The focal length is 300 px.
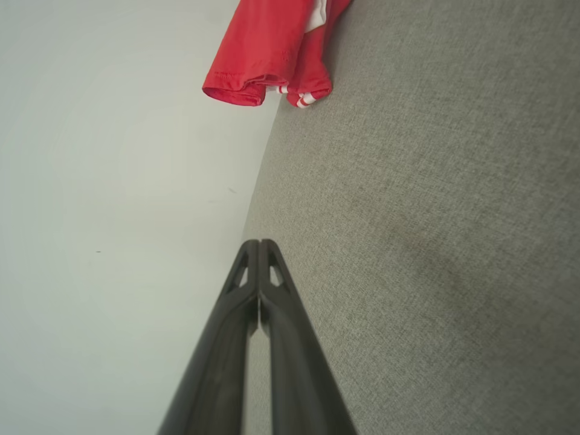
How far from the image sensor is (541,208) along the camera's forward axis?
11.9 centimetres

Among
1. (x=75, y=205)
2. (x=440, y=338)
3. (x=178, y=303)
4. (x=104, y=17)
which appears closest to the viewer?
(x=440, y=338)

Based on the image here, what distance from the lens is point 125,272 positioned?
592mm

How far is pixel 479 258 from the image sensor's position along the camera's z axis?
13.5cm

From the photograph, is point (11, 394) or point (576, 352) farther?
point (11, 394)

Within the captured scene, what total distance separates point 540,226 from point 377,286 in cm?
8.6

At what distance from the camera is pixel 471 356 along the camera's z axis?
13.1cm

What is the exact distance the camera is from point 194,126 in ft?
1.634

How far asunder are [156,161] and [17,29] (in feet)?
0.855

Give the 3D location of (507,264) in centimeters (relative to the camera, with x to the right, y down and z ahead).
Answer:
(8.9, 1.9, 12.6)

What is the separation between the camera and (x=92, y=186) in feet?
1.631

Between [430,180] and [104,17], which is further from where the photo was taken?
[104,17]

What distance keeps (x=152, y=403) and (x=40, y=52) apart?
870mm

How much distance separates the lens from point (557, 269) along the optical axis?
0.364 ft

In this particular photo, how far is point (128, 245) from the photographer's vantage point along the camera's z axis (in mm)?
567

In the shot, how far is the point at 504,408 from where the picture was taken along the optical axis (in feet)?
0.386

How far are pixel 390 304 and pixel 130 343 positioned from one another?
720 mm

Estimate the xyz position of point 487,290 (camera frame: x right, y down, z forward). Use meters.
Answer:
(0.083, 0.031, 0.130)

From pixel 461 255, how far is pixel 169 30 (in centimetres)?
48.5

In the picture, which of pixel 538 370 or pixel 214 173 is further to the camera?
pixel 214 173

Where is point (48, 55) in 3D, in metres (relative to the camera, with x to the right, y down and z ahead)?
(-0.353, -0.238, 0.398)

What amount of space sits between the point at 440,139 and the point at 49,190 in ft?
1.944

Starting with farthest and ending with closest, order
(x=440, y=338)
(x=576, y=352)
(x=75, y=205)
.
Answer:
(x=75, y=205) → (x=440, y=338) → (x=576, y=352)
